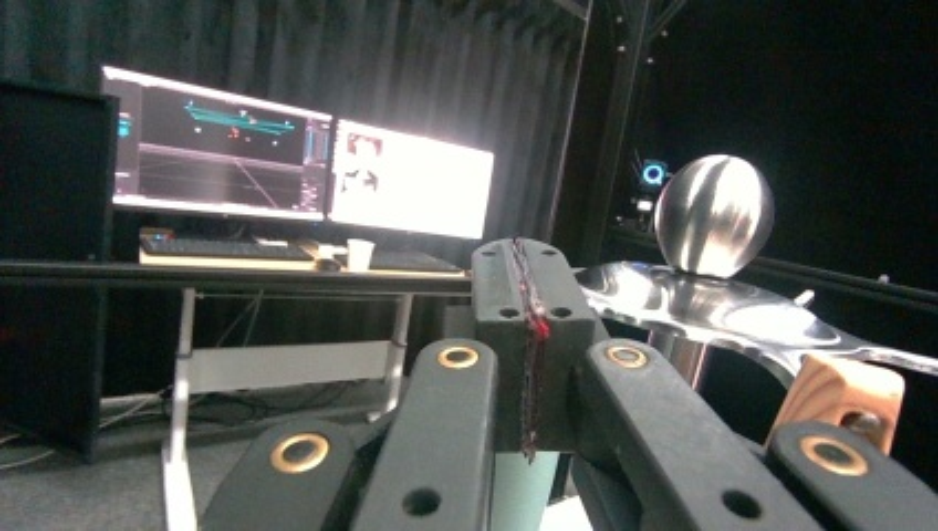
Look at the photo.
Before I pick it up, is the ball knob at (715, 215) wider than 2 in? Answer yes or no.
no
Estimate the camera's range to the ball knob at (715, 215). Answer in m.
0.133 m
